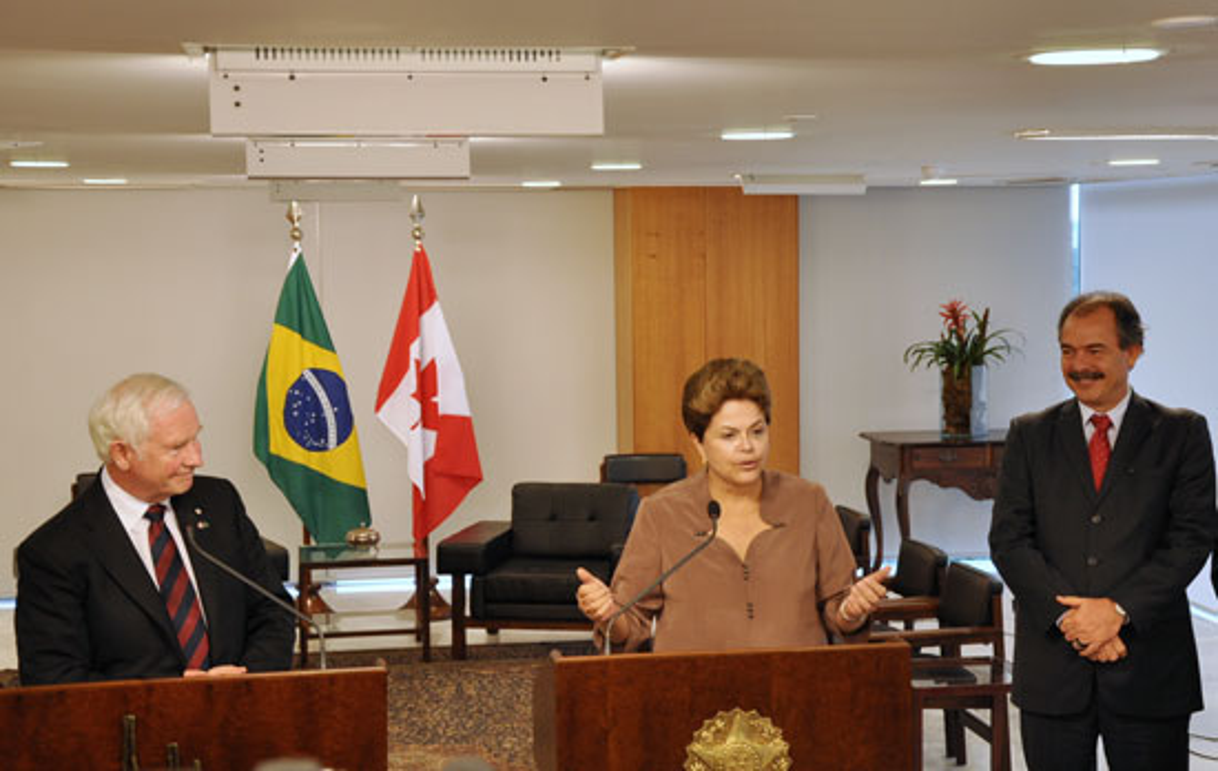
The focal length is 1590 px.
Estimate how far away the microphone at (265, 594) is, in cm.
330.8
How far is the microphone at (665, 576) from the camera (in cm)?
315.8
